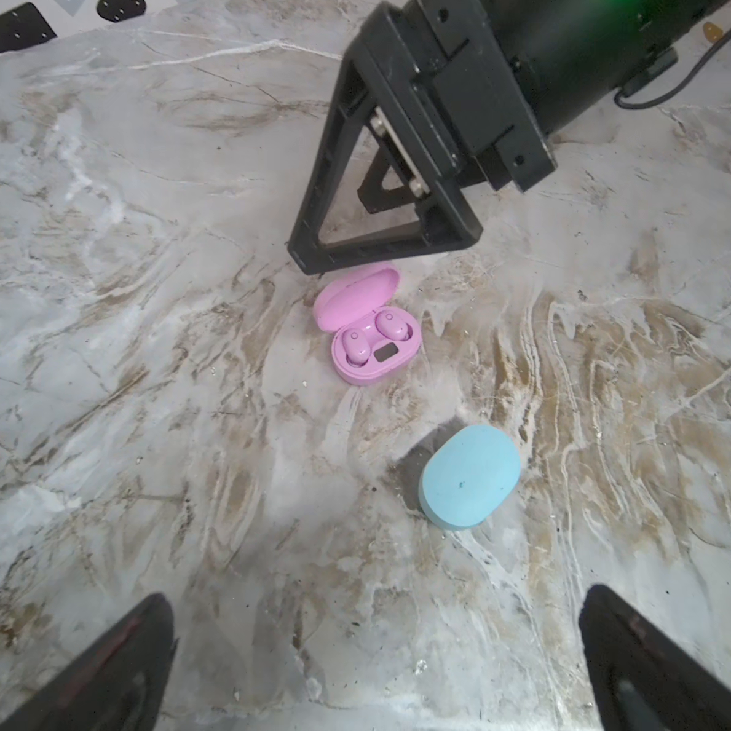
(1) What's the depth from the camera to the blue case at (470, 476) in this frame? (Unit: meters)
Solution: Roughly 0.218 meters from the viewpoint.
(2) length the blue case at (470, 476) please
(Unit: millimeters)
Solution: It measures roughly 61 millimeters.
